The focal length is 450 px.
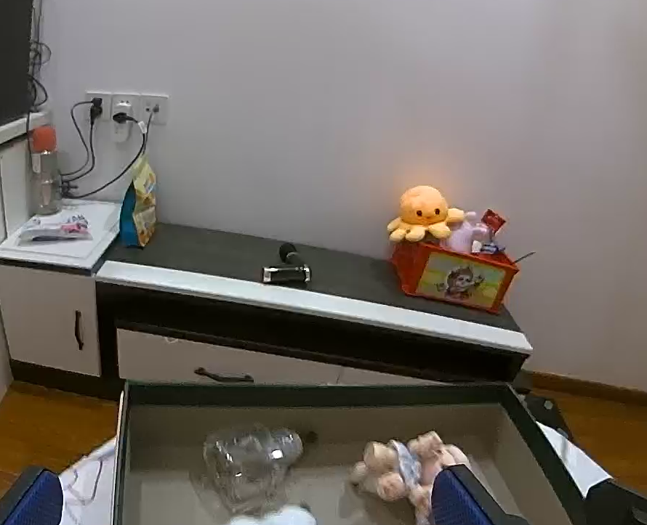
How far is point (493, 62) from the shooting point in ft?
3.790

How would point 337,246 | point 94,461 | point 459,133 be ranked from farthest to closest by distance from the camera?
point 337,246 → point 459,133 → point 94,461

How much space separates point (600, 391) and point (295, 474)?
2.040 m

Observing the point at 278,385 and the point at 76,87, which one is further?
the point at 76,87

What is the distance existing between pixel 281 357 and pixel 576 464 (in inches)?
32.40

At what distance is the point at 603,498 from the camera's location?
0.117m

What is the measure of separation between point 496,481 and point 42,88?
4.553 ft

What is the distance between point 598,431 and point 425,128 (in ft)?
4.588

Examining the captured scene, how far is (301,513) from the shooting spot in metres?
0.182

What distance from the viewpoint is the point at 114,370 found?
1.068 metres

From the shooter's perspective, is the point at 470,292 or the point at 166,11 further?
the point at 470,292

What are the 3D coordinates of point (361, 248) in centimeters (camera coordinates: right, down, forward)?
(11.8, -4.4, 137.9)

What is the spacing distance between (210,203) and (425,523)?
1158 millimetres

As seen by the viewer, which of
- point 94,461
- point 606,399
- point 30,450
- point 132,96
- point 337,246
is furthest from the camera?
point 606,399

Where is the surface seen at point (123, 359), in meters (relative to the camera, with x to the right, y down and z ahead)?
(-0.517, 0.243, 1.057)

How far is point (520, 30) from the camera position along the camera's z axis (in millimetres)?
1110

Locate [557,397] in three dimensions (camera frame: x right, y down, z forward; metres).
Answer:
(1.025, 0.519, 1.672)

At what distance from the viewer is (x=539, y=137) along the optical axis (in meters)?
1.260

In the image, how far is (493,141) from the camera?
1263 mm

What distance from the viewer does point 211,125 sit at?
1181mm

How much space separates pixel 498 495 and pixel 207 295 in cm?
81.6

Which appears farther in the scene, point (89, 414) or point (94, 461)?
point (89, 414)

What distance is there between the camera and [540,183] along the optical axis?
1.324 metres
